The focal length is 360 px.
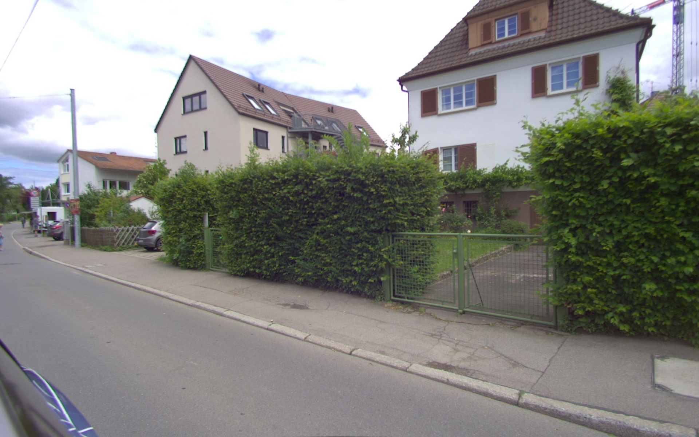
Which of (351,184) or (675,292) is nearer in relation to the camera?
(675,292)

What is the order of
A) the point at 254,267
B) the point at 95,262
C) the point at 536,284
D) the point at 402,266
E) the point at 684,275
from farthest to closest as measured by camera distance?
the point at 95,262, the point at 254,267, the point at 536,284, the point at 402,266, the point at 684,275

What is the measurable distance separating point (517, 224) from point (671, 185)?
33.9ft

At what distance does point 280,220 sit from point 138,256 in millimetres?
10053

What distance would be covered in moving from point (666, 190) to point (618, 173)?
45 centimetres

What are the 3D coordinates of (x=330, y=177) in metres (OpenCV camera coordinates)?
(-0.24, -0.69, 6.52)

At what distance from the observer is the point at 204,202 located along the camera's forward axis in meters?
10.6

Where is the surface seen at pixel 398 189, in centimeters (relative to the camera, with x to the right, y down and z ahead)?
(91, -44, 605)

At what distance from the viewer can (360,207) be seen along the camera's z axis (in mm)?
6355

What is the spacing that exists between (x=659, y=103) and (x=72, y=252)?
22724 mm

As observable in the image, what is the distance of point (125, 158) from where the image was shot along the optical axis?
5184 cm

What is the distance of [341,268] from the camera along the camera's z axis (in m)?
6.70

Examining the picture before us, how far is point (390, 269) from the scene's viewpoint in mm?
6241

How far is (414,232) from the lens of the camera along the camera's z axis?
6546 mm

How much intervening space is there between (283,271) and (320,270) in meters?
1.03

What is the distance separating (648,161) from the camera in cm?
386

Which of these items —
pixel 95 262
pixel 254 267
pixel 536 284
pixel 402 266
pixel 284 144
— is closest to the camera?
pixel 402 266

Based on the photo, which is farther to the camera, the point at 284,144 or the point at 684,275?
the point at 284,144

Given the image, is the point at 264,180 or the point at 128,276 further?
the point at 128,276

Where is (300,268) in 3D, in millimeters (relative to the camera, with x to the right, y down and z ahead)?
(-908, 1044, 7579)

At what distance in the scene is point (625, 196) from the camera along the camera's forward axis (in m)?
3.99

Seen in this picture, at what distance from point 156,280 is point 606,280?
30.7ft

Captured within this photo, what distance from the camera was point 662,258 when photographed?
3.89 metres
